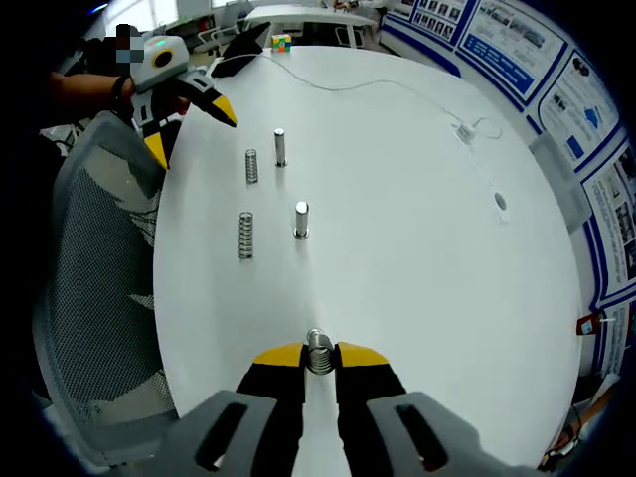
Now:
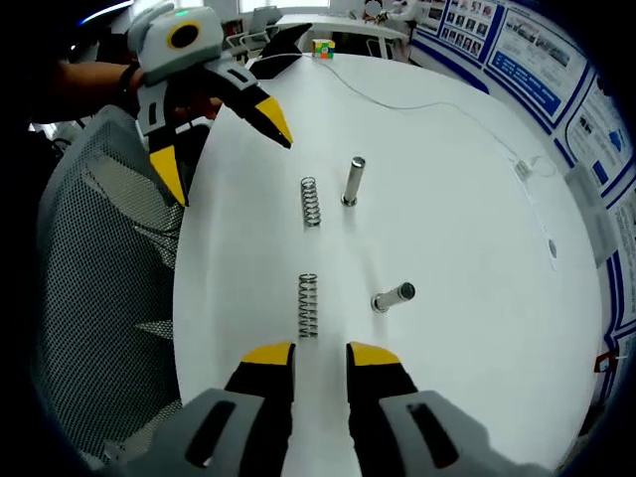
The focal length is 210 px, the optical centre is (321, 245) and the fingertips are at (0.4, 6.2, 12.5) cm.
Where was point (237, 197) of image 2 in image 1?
[203, 169]
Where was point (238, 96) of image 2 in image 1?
[200, 97]
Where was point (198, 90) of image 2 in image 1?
[173, 95]
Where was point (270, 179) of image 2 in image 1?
[226, 153]
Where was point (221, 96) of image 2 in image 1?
[189, 97]
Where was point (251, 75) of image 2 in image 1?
[210, 79]
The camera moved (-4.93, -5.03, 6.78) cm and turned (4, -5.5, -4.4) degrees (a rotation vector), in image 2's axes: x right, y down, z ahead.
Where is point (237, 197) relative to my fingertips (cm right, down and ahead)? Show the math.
In image 1: (203, 169)
Lens distortion: too large to triangulate
Estimated depth ≈ 21.0 cm
Right of the camera ≈ -9.2 cm
Down from the camera ≈ -5.2 cm
Offset = (right, down, depth) − fingertips = (-9.2, -5.2, 21.0) − (0.4, 6.2, 12.5) = (-9.6, -11.4, 8.5) cm
Would the fingertips close on that exact spot? no
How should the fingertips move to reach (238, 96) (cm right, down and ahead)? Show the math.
In image 1: (200, 97)
Lens distortion: too large to triangulate
Estimated depth ≈ 13.3 cm
Right of the camera ≈ -7.0 cm
Down from the camera ≈ -12.4 cm
Offset = (right, down, depth) − fingertips = (-7.0, -12.4, 13.3) − (0.4, 6.2, 12.5) = (-7.4, -18.6, 0.8) cm
Would the fingertips close on that exact spot? no
